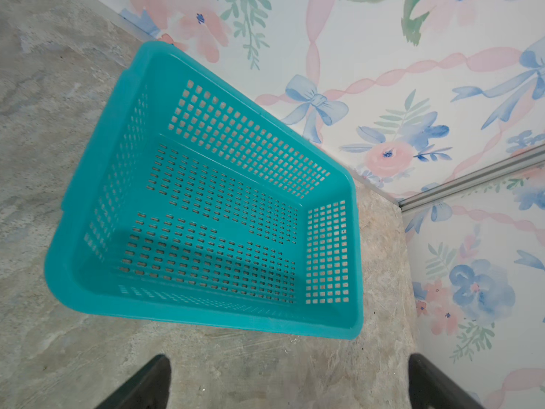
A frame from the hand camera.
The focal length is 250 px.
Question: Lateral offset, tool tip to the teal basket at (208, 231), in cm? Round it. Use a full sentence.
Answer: The arm's lateral step to align the jaws with the teal basket at (208, 231) is 11 cm left.

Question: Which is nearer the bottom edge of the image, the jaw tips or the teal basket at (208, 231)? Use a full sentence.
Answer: The jaw tips are closer to the bottom edge than the teal basket at (208, 231).

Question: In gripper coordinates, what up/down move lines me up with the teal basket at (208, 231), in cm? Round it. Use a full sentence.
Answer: The TCP, moving up or down in the end effector's frame to center on the teal basket at (208, 231), needs to go 8 cm down.

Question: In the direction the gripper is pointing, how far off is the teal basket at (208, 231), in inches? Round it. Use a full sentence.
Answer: Moving straight along its axis, the tool tip reaches the level of the teal basket at (208, 231) after 10 in.

